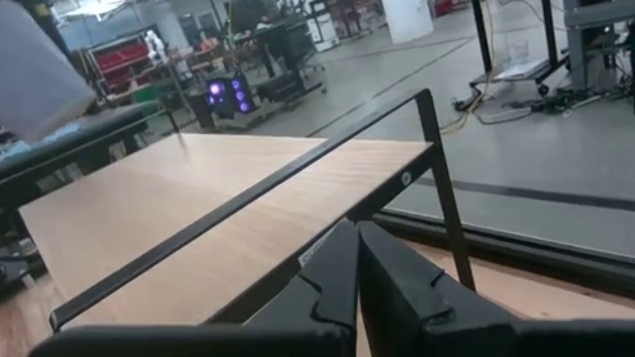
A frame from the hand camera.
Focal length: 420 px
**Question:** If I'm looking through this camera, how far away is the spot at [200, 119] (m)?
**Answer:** 4.62 m.

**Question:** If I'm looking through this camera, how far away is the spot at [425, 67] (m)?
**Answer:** 4.50 m.

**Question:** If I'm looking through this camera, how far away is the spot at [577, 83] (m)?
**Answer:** 2.84 m.

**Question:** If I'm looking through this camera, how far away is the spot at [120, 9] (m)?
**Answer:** 4.10 m.

